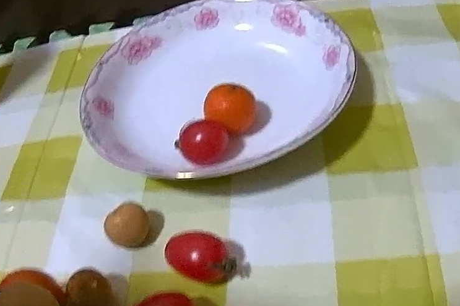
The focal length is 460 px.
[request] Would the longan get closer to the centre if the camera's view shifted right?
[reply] no
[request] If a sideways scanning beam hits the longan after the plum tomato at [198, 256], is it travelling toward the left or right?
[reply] left
